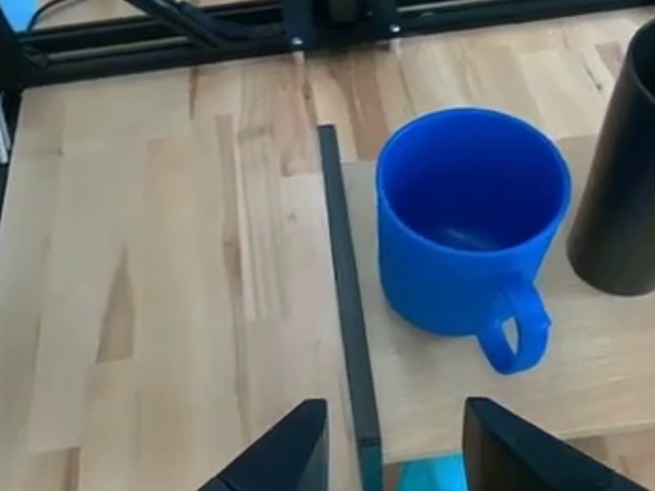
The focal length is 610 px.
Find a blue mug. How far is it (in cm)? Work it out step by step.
Pixel: (473, 177)
Endpoints: (450, 335), (484, 110)
Apparent size = √((484 − 450)² + (335 − 110)²) = 228 px
Real size ≈ 11.2 cm
Depth = focal length × real size / apparent size = 610 × 11.2 / 228 = 30.0 cm
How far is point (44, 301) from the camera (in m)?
0.540
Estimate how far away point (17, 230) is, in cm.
58.2
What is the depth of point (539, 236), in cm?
25.6
